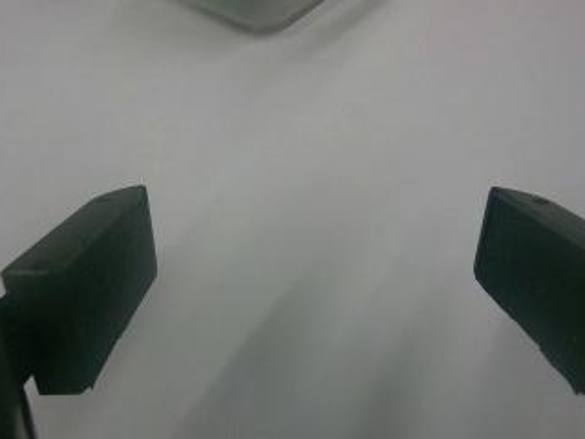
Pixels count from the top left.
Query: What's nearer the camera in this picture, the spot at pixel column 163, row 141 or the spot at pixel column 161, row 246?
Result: the spot at pixel column 161, row 246
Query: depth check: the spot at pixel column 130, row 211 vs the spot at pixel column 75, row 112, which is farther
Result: the spot at pixel column 75, row 112
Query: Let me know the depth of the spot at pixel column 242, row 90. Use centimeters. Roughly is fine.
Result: 20 cm
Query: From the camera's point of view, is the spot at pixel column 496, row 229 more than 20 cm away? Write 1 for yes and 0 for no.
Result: 0
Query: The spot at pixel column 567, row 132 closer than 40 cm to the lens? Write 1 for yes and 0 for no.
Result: 1
